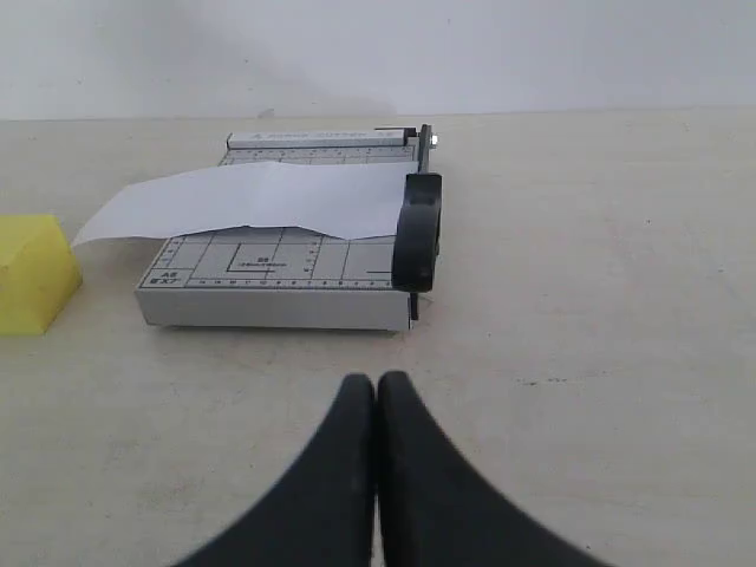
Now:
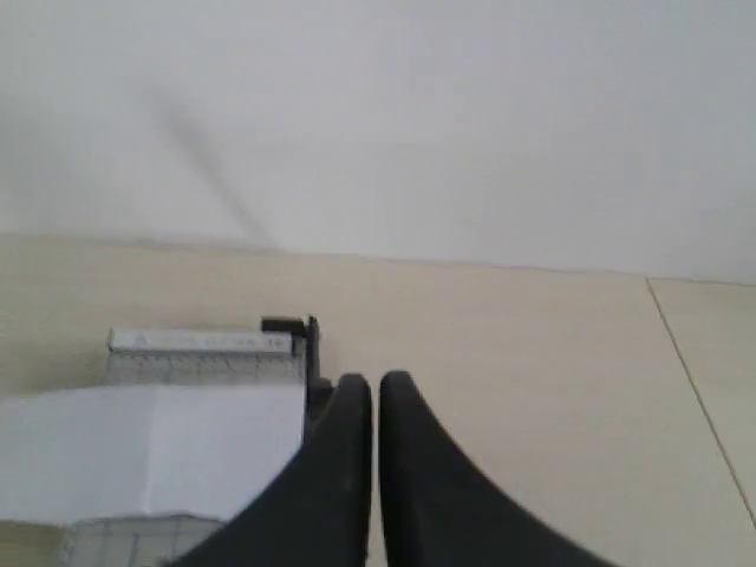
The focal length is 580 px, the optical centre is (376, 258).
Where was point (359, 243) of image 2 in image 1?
[474, 95]
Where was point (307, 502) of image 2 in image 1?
on the gripper
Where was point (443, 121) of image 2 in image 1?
out of view
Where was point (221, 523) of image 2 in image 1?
[326, 240]
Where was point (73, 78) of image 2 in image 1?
out of view
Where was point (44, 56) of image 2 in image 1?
out of view
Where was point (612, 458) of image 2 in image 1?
out of view
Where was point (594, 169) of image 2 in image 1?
out of view
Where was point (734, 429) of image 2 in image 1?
out of view
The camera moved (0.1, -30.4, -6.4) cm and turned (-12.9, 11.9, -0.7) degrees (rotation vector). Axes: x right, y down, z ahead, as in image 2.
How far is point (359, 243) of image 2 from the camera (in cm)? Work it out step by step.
Match in image 1: (474, 95)
Lens distortion: small
Corrected for the turn = (474, 95) rotated by (12.9, -11.9, 0.7) degrees = (359, -54)
Parallax in y = -54 - 243 = -297 px
Pixels from centre = -54 - 258 = -312 px
Depth = (focal length * move down - pixels from centre * move ahead) / parallax = (580 * (-30.4) - (-312) * (-6.4)) / (-297) = (-17632 - 1996.8) / (-297) = -19628.8 / (-297) = 66.1 cm
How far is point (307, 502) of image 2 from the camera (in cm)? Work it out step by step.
Match in image 1: it moves with the camera, so can't triangulate
Depth: about 7.2 cm
